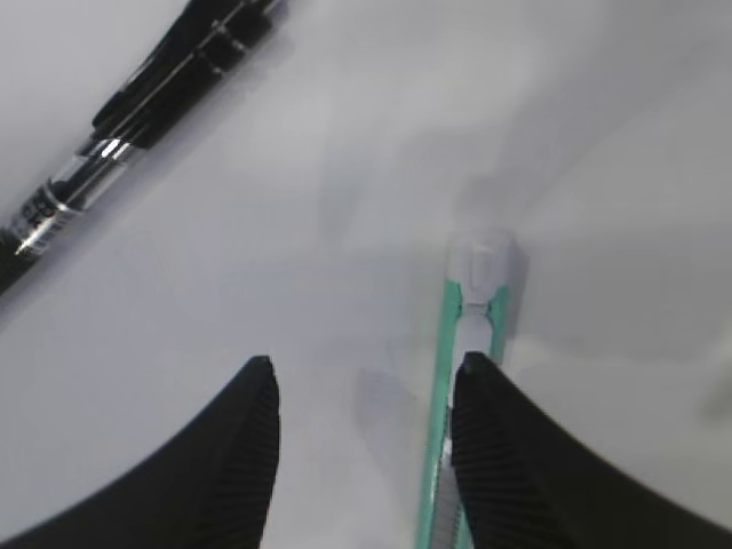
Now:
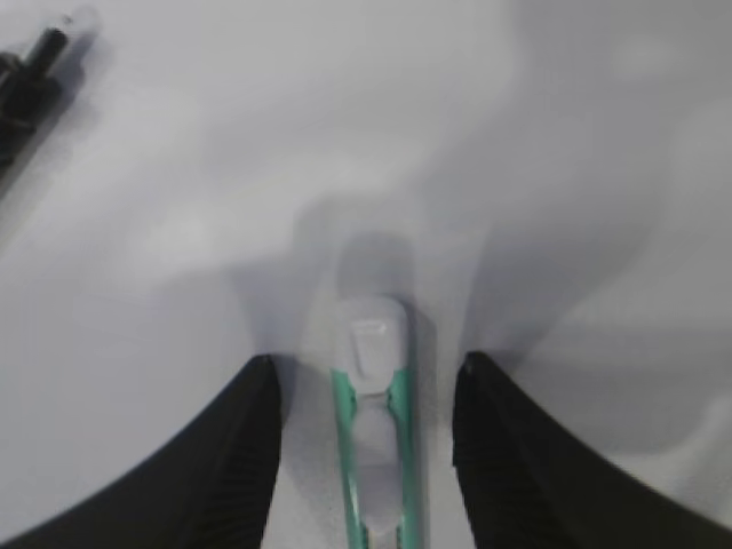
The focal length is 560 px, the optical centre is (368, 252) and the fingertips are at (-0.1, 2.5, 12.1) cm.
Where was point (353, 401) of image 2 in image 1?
[460, 307]
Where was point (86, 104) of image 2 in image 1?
[285, 36]
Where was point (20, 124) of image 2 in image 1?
[237, 45]
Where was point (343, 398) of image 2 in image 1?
[453, 304]
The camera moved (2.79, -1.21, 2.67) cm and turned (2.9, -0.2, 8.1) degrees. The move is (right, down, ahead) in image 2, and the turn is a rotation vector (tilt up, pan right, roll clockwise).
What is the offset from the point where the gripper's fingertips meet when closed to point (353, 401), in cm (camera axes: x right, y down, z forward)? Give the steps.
Match in image 1: (460, 307)
Lens distortion: small
Corrected for the turn = (460, 307) rotated by (-2.9, 0.2, -8.1) degrees = (471, 322)
Parallax in x = 471 - 353 = 118 px
Pixels from centre = 471 - 368 = 103 px
Depth = (focal length × move right - pixels from centre × move ahead) / parallax = (560 × 2.79 - 103 × 2.67) / 118 = (1562.4 - 275.01) / 118 = 1287.39 / 118 = 10.9 cm
Right of the camera = (x - centre x) × depth / focal length = (353 - 368) × 10.9 / 560 = -0.3 cm
Down from the camera = (y - centre y) × depth / focal length = (401 - 252) × 10.9 / 560 = 2.9 cm
From the fingertips = (right, down, depth) - fingertips = (-0.3, 2.9, 10.9) - (-0.1, 2.5, 12.1) = (-0.2, 0.4, -1.2) cm
Is that point where the fingertips would close? yes
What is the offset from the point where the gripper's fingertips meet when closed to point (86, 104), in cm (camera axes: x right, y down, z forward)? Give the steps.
Match in image 1: (285, 36)
Lens distortion: small
Corrected for the turn = (285, 36) rotated by (-2.9, 0.2, -8.1) degrees = (261, 81)
Parallax in x = 261 - 86 = 175 px
Pixels from centre = 261 - 368 = -107 px
Depth = (focal length × move right - pixels from centre × move ahead) / parallax = (560 × 2.79 - (-107) × 2.67) / 175 = (1562.4 - (-285.69)) / 175 = 1848.09 / 175 = 10.6 cm
Right of the camera = (x - centre x) × depth / focal length = (86 - 368) × 10.6 / 560 = -5.3 cm
Down from the camera = (y - centre y) × depth / focal length = (104 - 252) × 10.6 / 560 = -2.8 cm
From the fingertips = (right, down, depth) - fingertips = (-5.3, -2.8, 10.6) - (-0.1, 2.5, 12.1) = (-5.2, -5.3, -1.5) cm
Is that point where the fingertips would close? no
